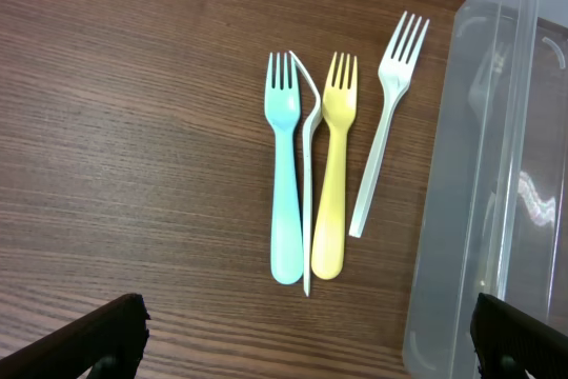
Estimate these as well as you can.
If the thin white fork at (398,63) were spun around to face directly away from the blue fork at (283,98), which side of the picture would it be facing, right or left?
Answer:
Right
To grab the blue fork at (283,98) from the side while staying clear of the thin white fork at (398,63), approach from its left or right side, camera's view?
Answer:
Left
